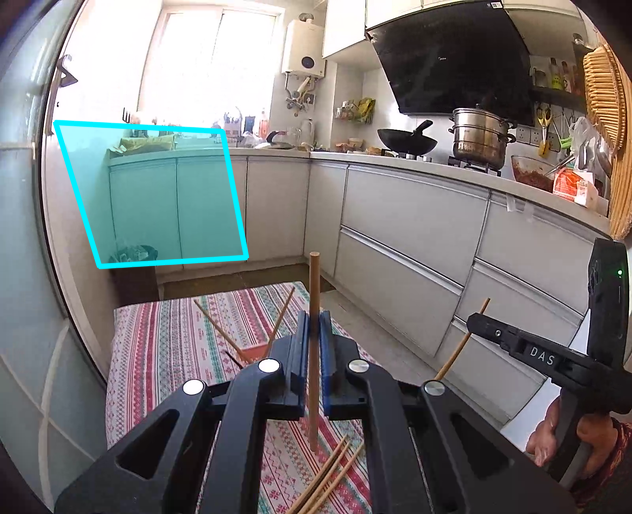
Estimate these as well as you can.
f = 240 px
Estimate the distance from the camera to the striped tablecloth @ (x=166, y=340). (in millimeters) roughly 492 mm
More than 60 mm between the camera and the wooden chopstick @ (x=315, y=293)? yes
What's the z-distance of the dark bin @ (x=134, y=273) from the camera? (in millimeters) roughly 915 mm
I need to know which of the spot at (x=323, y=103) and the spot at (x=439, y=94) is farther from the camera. the spot at (x=323, y=103)
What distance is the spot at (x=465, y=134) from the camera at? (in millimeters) roughly 763 mm
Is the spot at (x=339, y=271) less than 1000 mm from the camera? no
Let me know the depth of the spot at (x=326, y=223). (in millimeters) roughly 1382 mm
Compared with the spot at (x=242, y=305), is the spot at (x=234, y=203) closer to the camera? no
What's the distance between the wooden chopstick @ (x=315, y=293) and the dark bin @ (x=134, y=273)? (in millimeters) roughly 1164 mm
